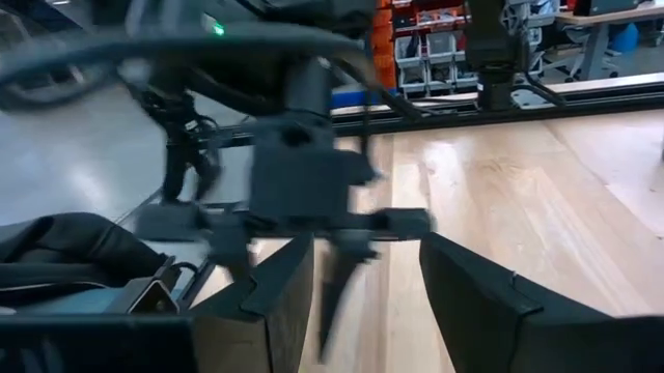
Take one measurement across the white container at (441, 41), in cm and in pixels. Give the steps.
True size ≈ 18.1 cm
Edge pixels: (440, 32), (440, 62)
Size in pixels = 62 − 32 = 30 px
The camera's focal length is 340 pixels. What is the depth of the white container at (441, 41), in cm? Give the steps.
Depth = focal length × true size / size in pixels = 340 × 18.1 / 30 = 205.1 cm
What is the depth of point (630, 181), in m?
0.368
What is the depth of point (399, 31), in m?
2.205
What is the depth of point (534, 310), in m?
0.059
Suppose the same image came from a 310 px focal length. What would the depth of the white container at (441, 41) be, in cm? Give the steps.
Depth = focal length × true size / size in pixels = 310 × 18.1 / 30 = 187.0 cm
